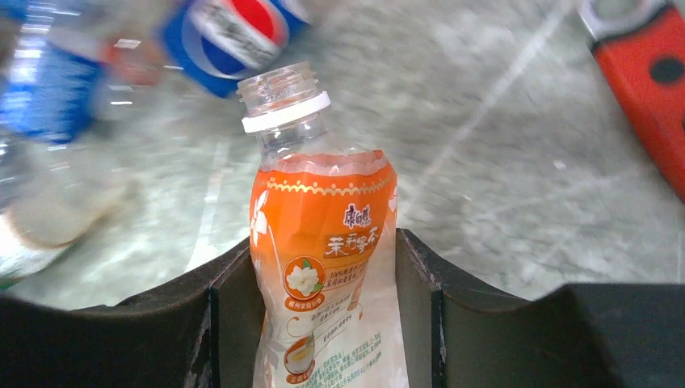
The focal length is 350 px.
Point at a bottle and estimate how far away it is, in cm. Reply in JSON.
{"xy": [324, 189], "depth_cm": 9.6}
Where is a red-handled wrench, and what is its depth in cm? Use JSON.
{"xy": [638, 42], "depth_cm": 15.7}
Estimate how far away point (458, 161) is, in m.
0.197
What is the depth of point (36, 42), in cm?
23.9
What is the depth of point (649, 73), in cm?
15.5
